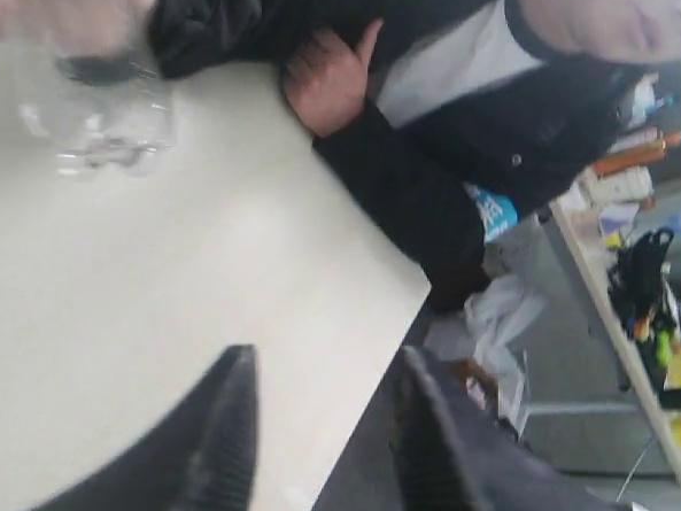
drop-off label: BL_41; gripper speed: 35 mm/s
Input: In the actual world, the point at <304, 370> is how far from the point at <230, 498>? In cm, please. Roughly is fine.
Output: 45 centimetres
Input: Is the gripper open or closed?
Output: The gripper is open.
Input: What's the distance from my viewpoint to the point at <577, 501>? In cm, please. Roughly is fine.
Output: 7 centimetres
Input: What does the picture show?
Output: A tilted, blurry view past dark gripper fingers shows a person in a dark jacket at a pale table with a clear container, and a cluttered surface in the background.
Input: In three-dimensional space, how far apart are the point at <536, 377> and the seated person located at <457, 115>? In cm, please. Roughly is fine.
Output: 170 centimetres
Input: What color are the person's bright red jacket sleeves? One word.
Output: Black
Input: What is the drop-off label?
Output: The drop-off label is BL_41.
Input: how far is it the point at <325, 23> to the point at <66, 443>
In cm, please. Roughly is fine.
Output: 44 centimetres
